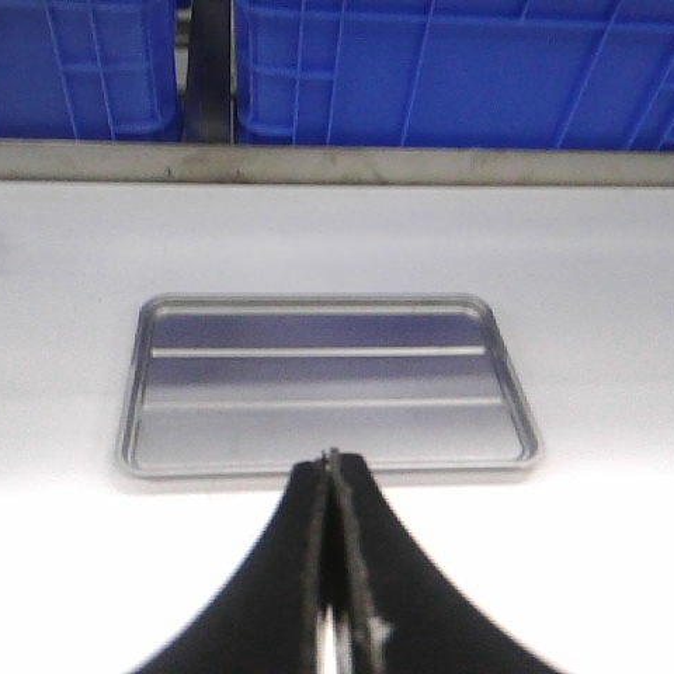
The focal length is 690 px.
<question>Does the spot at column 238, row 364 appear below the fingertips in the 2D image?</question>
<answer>no</answer>
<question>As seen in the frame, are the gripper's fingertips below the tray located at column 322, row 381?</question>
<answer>yes</answer>
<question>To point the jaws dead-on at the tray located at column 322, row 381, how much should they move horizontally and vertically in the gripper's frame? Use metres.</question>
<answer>0.002 metres to the left and 0.113 metres down</answer>
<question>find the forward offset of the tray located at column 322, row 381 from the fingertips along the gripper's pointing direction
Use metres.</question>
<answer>0.288 metres</answer>
